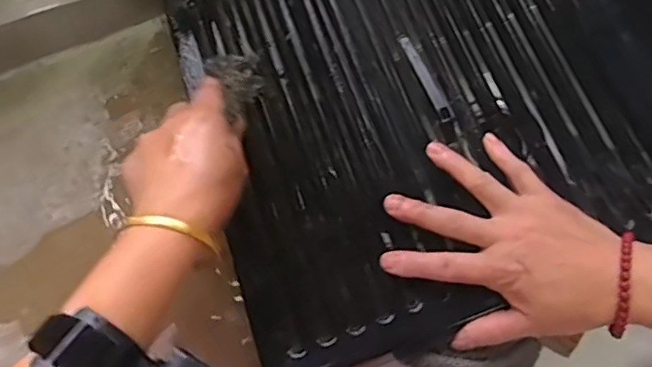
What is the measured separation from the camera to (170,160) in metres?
0.346

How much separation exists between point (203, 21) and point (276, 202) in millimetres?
172

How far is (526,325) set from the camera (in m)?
0.346

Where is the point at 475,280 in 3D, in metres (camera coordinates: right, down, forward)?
(0.095, 0.060, 0.353)

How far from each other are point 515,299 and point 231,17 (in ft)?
1.018

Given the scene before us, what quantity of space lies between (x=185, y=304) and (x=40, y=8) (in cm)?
30.9

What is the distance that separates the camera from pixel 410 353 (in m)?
0.375

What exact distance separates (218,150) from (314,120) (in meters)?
0.095

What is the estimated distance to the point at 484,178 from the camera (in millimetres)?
374

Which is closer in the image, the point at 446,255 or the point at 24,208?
the point at 446,255

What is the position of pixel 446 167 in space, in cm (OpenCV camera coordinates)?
(8.6, -1.2, 39.0)

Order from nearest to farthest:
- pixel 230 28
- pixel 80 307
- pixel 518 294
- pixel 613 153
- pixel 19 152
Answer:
pixel 80 307, pixel 518 294, pixel 613 153, pixel 230 28, pixel 19 152

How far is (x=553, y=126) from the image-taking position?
402mm

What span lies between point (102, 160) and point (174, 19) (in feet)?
0.451

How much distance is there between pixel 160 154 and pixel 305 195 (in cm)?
10.6

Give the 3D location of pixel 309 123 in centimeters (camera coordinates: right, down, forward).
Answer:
(-1.1, -4.7, 42.4)

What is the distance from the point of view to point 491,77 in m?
0.420

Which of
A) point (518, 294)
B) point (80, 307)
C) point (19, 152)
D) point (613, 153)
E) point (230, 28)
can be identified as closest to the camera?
point (80, 307)

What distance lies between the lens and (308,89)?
0.434 meters

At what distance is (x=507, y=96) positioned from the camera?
0.413m

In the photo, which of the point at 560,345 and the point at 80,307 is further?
the point at 560,345

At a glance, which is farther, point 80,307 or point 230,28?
point 230,28

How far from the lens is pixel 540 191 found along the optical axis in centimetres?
36.8
